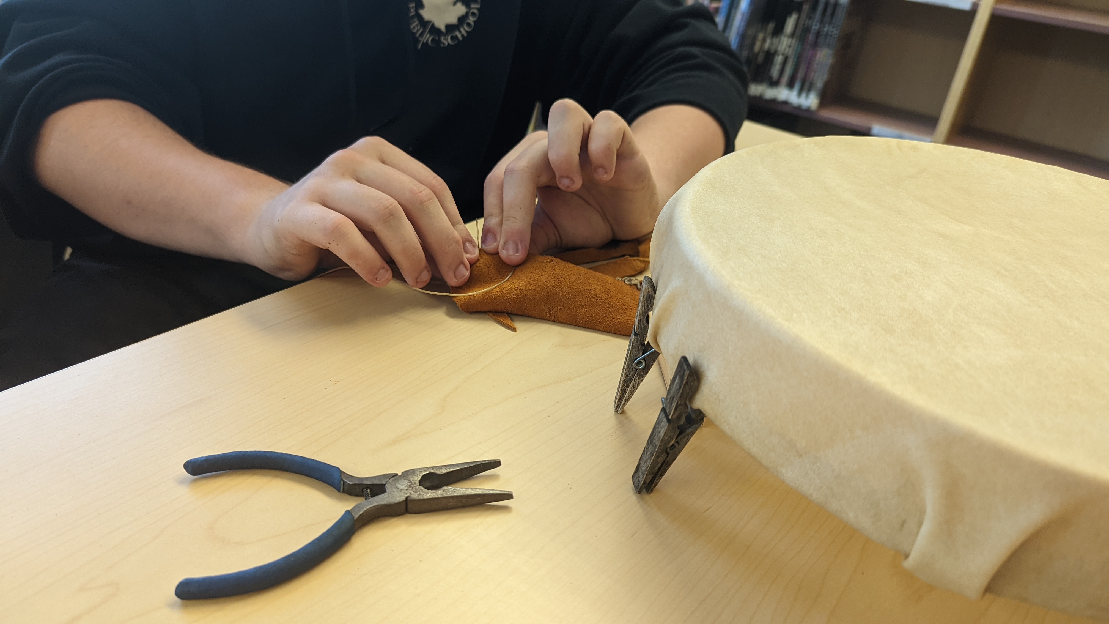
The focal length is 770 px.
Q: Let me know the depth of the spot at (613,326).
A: 44.0 centimetres
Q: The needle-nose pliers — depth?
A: 30.9 centimetres
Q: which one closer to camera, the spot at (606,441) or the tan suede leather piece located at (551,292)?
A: The spot at (606,441)
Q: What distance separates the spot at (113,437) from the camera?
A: 34.7 centimetres
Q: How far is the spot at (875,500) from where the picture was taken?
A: 25.5 centimetres
